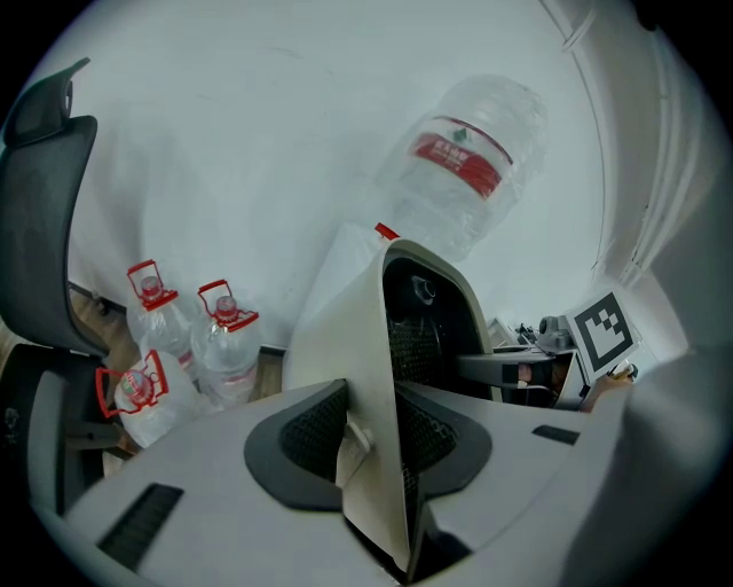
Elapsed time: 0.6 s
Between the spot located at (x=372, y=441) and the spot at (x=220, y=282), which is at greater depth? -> spot at (x=220, y=282)
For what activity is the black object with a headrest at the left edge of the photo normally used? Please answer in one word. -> Sitting
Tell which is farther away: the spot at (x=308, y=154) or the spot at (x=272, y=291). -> spot at (x=272, y=291)
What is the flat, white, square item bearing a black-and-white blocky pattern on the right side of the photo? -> It is a square visual marker, of the kind that cameras use for tracking.
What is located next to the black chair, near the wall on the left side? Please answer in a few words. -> Clear bottles with red handles
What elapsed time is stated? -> The stated elapsed time is 0.6 s.
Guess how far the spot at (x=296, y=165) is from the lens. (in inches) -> 13.8
